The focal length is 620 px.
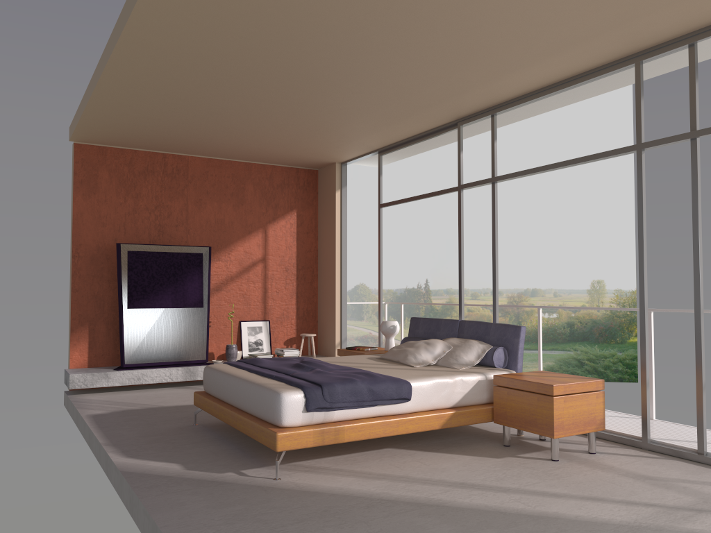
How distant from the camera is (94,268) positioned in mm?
7932

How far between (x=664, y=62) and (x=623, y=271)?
20972 mm

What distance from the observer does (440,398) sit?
4.83m

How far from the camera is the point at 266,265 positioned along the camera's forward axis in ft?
30.0

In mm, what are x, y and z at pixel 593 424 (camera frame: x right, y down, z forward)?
(1797, 1194, 4653)

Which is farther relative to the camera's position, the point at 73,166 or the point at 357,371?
the point at 73,166

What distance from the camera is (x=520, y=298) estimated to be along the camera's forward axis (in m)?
25.0

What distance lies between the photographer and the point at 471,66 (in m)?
5.26

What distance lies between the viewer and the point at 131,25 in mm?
4437

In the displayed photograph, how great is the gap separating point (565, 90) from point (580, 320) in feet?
67.6

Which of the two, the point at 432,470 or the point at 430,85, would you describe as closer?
the point at 432,470

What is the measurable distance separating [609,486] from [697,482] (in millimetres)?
615

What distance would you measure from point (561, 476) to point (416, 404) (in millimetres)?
1141

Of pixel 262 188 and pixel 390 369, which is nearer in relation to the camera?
pixel 390 369

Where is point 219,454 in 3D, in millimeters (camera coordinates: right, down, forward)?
(-1037, 1433, 4681)

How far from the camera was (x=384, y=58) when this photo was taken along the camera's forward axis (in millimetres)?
5068

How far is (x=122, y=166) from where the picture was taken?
816 cm

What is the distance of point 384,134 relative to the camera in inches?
295

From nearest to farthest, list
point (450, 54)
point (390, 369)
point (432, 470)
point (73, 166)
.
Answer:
point (432, 470), point (450, 54), point (390, 369), point (73, 166)

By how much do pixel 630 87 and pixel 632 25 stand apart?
74.9ft

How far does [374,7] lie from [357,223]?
72.5 ft

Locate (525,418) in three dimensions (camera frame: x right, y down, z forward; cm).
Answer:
(129, 116, 468)

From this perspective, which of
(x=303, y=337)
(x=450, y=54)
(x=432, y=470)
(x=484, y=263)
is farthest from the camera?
(x=484, y=263)
